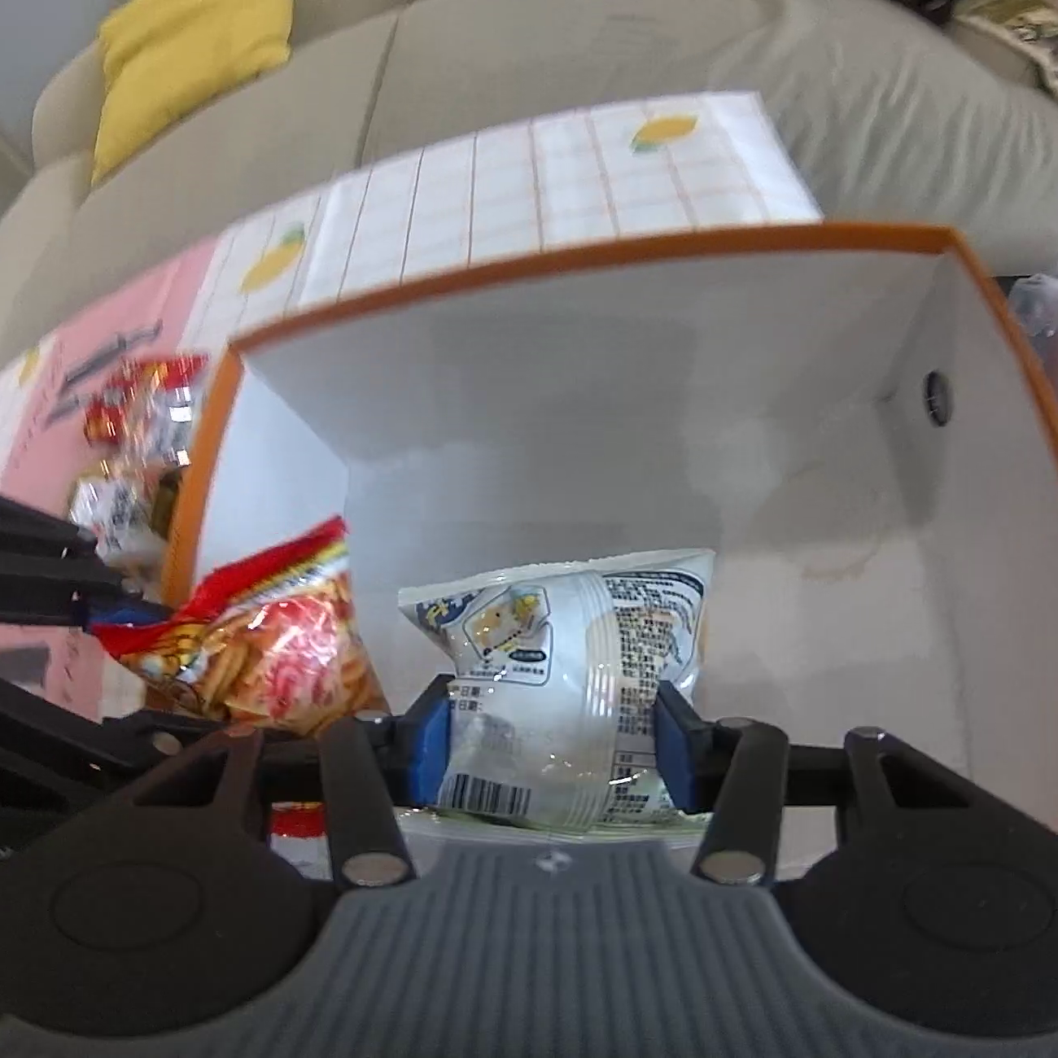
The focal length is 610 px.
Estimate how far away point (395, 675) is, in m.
0.27
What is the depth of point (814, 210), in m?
0.34
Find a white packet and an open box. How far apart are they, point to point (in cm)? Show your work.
White packet: pixel (566, 644), depth ≈ 12.8 cm
Open box: pixel (1037, 455), depth ≈ 14.2 cm
Gap across the image ≈ 15.3 cm
Depth gap = 14.2 - 12.8 = 1.4 cm
Distance = sqrt(gap across the image^2 + depth gap^2) = sqrt(15.3^2 + 1.4^2) = 15.4 cm
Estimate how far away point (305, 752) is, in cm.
8.3
